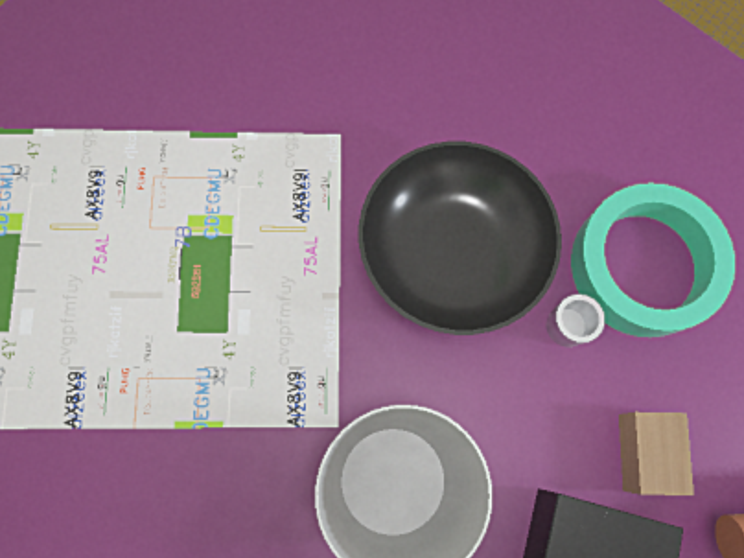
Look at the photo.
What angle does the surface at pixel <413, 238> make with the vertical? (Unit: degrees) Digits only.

88

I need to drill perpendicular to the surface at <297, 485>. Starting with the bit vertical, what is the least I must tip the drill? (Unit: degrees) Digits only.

0

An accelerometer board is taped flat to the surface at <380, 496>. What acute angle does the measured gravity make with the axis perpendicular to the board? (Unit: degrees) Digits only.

0

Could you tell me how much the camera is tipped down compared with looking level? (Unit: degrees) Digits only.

73

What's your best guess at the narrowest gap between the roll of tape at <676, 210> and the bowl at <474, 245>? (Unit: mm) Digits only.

21

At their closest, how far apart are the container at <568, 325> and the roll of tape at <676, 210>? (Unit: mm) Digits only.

5

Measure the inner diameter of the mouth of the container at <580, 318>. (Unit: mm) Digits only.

25

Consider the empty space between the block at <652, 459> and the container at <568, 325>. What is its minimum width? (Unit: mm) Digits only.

52

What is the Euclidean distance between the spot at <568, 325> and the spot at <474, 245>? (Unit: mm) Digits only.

85

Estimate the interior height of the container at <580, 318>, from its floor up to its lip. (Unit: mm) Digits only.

22

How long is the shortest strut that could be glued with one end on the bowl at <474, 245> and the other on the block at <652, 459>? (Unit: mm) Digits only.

92

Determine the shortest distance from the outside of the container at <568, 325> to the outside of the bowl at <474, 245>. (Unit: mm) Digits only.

15

